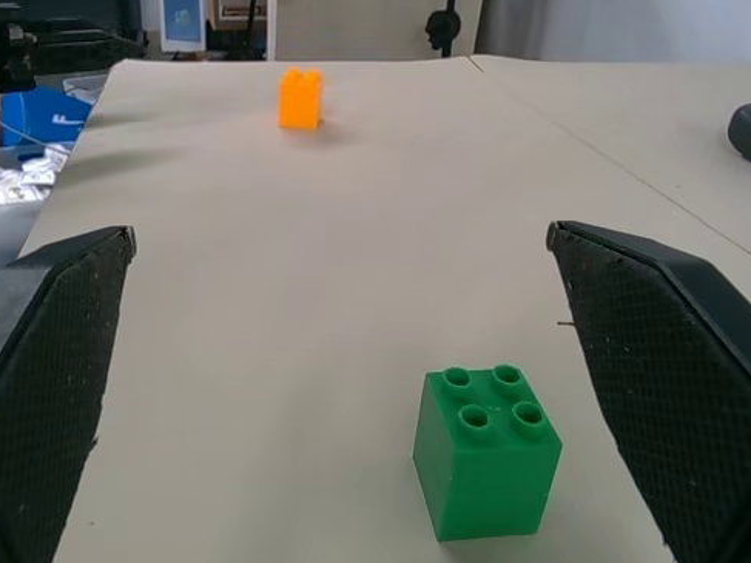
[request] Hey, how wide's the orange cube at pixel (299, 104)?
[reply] Somewhere near 1.3 in.
